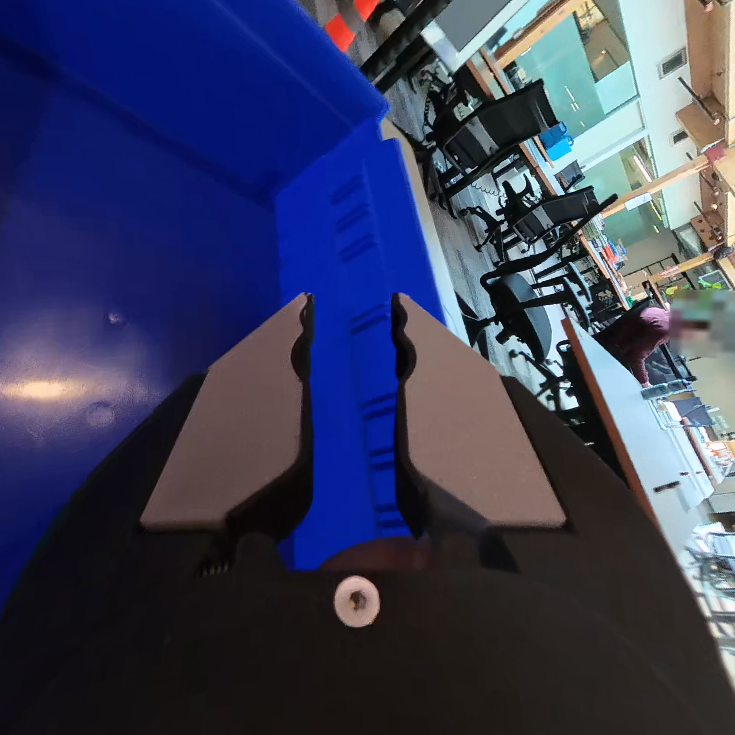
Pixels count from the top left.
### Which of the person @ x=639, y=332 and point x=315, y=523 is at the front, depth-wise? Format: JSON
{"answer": "point x=315, y=523"}

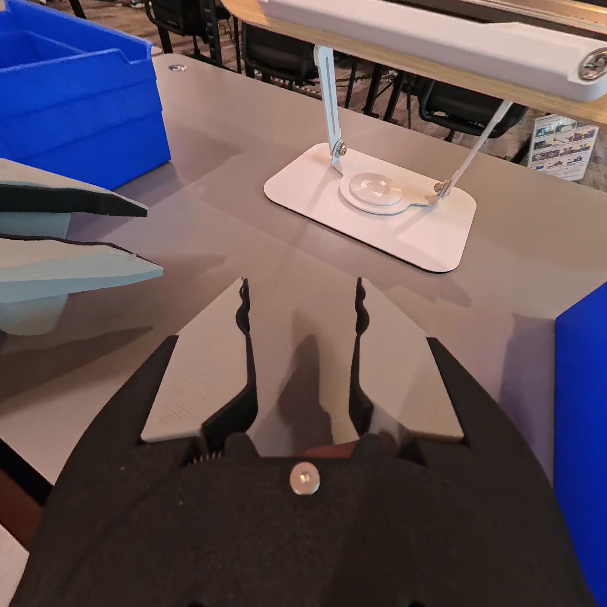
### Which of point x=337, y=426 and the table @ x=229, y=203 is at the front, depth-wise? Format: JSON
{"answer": "point x=337, y=426"}

